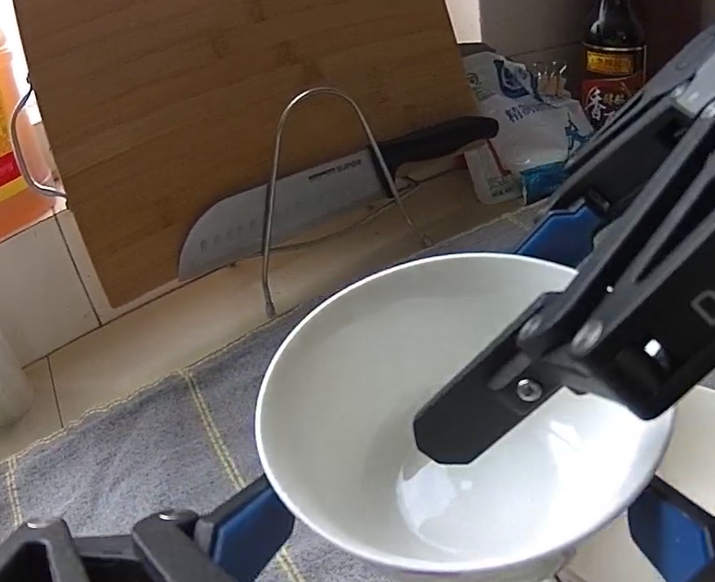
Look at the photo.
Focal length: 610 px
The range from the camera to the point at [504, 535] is 0.151 metres.
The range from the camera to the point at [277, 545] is 0.130 metres.
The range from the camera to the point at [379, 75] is 0.489 metres.
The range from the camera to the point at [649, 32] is 0.555 metres.
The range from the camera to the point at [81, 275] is 0.476 metres.
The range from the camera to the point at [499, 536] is 0.152 metres.
